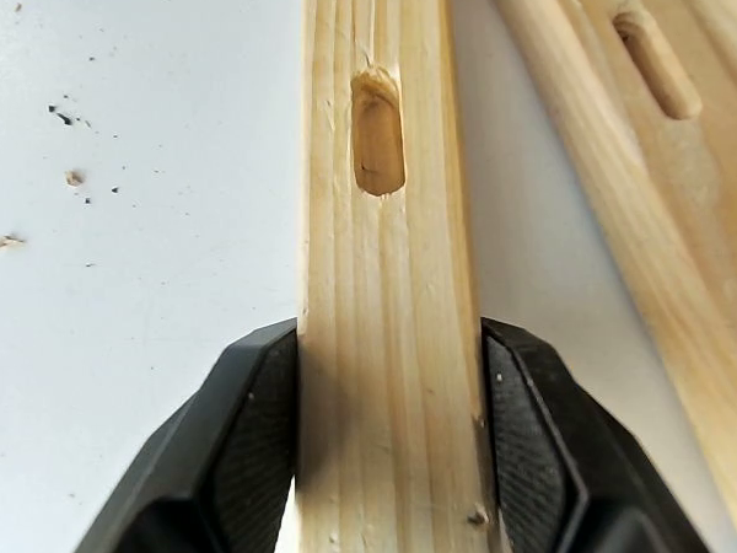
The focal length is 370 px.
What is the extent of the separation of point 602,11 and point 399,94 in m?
0.071

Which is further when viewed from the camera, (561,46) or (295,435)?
(561,46)

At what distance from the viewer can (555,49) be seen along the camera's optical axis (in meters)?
0.116

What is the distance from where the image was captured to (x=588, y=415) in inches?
2.26

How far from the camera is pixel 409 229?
88mm

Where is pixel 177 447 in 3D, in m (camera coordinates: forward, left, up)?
(0.056, 0.029, -0.026)

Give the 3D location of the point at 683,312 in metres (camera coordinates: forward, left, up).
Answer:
(0.093, -0.081, -0.009)

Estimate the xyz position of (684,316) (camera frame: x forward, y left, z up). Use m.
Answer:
(0.092, -0.081, -0.010)

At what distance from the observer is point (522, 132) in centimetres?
12.5

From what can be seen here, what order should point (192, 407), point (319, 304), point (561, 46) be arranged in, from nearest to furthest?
point (192, 407) < point (319, 304) < point (561, 46)

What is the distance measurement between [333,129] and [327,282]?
4.0 cm

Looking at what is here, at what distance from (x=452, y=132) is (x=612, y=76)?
54 millimetres

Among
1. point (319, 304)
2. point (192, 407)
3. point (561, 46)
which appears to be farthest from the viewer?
point (561, 46)

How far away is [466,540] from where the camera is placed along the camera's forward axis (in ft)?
0.230

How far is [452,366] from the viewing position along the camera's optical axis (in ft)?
0.256

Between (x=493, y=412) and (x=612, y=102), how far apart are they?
0.305 ft

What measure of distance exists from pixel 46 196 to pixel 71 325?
1.68 inches

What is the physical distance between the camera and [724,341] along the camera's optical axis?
8.7 cm

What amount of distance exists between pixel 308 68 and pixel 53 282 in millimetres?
95

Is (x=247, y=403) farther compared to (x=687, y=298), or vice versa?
(x=687, y=298)

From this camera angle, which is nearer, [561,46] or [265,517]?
[265,517]

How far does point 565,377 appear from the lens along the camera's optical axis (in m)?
0.064

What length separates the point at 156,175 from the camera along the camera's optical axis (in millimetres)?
121
